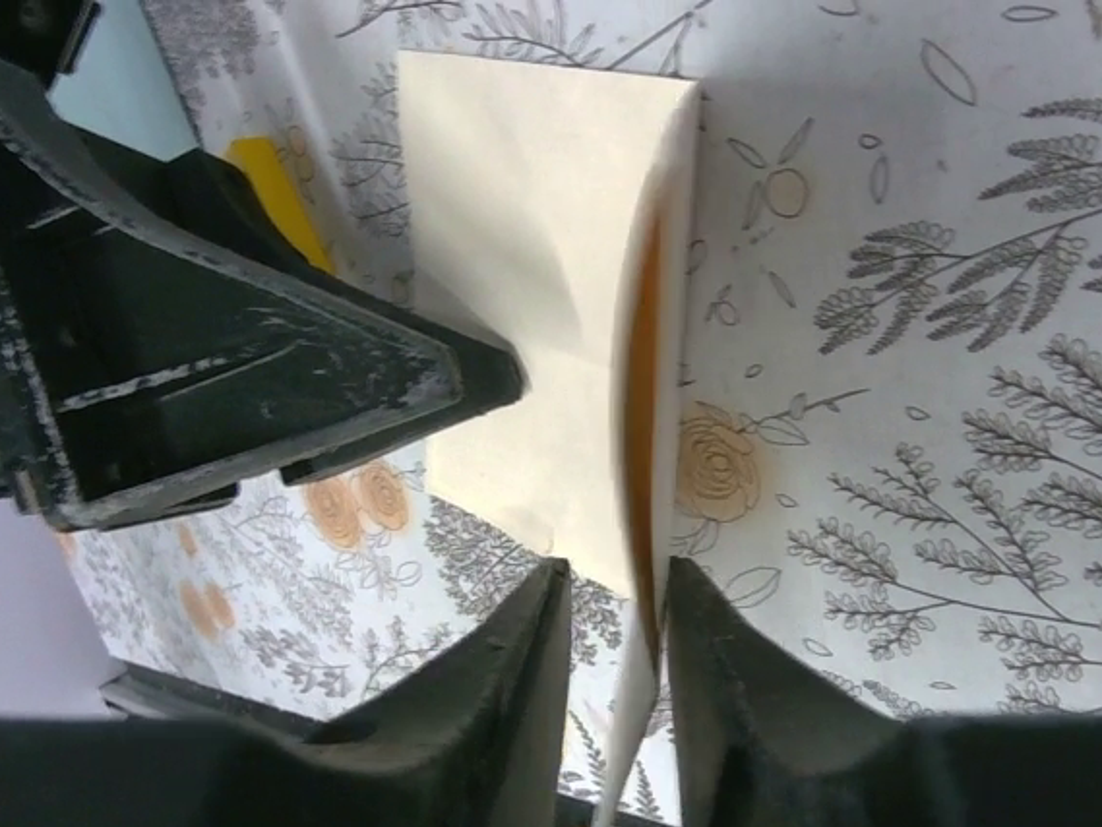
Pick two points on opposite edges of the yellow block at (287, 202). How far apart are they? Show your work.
True size: about 4.7 cm
Edge pixels: (240, 138), (332, 264)
Apparent size = sqrt((332 - 240)^2 + (264 - 138)^2) = 156 px
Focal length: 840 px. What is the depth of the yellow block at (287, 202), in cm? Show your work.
Distance = focal length * true size / apparent size = 840 * 4.7 / 156 = 25.3 cm
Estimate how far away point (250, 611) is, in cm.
42.6
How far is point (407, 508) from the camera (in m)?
0.291
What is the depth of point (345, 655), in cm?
36.9
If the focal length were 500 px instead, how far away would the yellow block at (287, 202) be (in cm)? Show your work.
Distance = focal length * true size / apparent size = 500 * 4.7 / 156 = 15.1 cm
